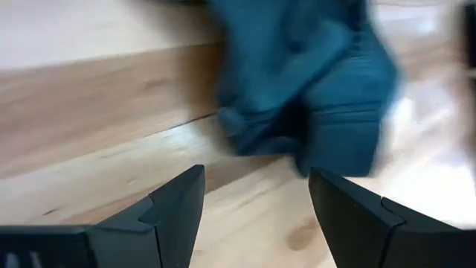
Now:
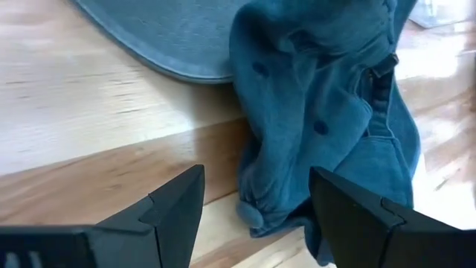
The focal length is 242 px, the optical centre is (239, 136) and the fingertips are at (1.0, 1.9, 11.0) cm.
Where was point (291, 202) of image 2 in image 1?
[269, 101]
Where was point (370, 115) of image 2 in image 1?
[347, 32]
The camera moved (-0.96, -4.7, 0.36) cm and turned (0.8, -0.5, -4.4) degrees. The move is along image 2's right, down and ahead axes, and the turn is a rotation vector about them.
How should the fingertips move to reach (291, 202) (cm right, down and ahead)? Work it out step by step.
Same point in image 1: (269, 101)
Lens distortion: small
Without the rotation = (269, 101) rotated by (-0.8, 0.5, 4.4) degrees = (274, 107)
Shift in y = 107 - 202 = -95 px
Pixels from centre = 107 - 136 = -29 px
Depth = (focal length × move down - pixels from centre × move ahead) / shift = (242 × (-4.7) - (-29) × 0.36) / (-95) = (-1137.4 - (-10.44)) / (-95) = -1126.96 / (-95) = 11.9 cm
Right of the camera = (x - centre x) × depth / focal length = (291 - 239) × 11.9 / 242 = 2.6 cm
Down from the camera = (y - centre y) × depth / focal length = (202 - 136) × 11.9 / 242 = 3.2 cm
From the fingertips = (right, down, depth) - fingertips = (2.6, 3.2, 11.9) - (1.0, 1.9, 11.0) = (1.6, 1.3, 0.9) cm
If I closed now, would that point be between the fingertips? maybe
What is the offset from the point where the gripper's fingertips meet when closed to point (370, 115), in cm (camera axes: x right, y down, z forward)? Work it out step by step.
Same point in image 1: (347, 32)
Lens distortion: small
Without the rotation = (347, 32) rotated by (-0.8, 0.5, 4.4) degrees = (356, 44)
Shift in y = 44 - 115 = -71 px
Pixels from centre = 44 - 136 = -92 px
Depth = (focal length × move down - pixels from centre × move ahead) / shift = (242 × (-4.7) - (-92) × 0.36) / (-71) = (-1137.4 - (-33.12)) / (-71) = -1104.28 / (-71) = 15.6 cm
Right of the camera = (x - centre x) × depth / focal length = (370 - 239) × 15.6 / 242 = 8.4 cm
Down from the camera = (y - centre y) × depth / focal length = (115 - 136) × 15.6 / 242 = -1.4 cm
From the fingertips = (right, down, depth) - fingertips = (8.4, -1.4, 15.6) - (1.0, 1.9, 11.0) = (7.4, -3.3, 4.6) cm
If I closed now, would that point be between the fingertips? no
